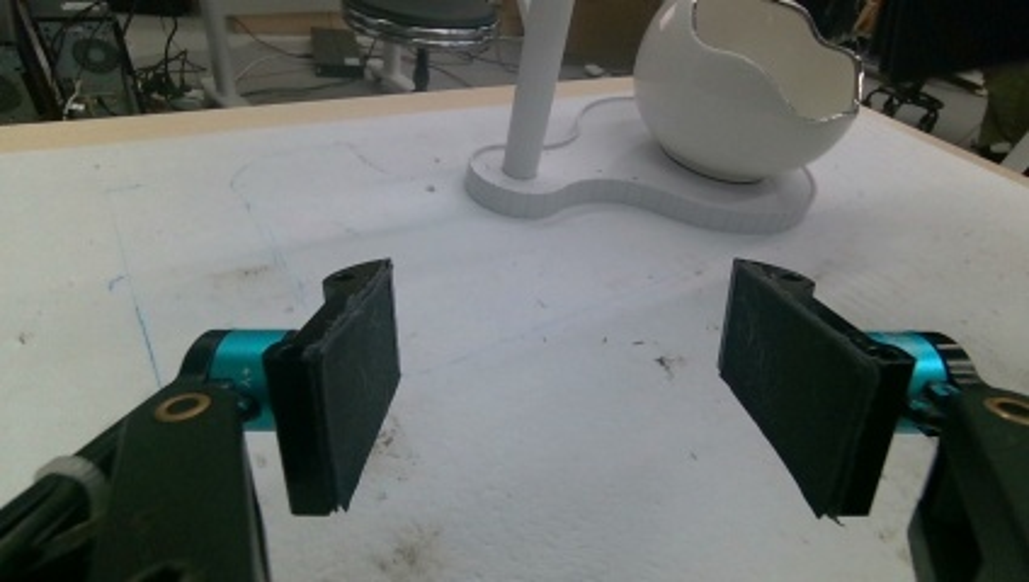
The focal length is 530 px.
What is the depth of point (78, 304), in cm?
19.3
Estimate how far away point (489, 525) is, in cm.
15.8
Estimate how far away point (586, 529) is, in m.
0.162
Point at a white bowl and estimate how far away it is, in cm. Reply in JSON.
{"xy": [748, 88], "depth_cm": 27.2}
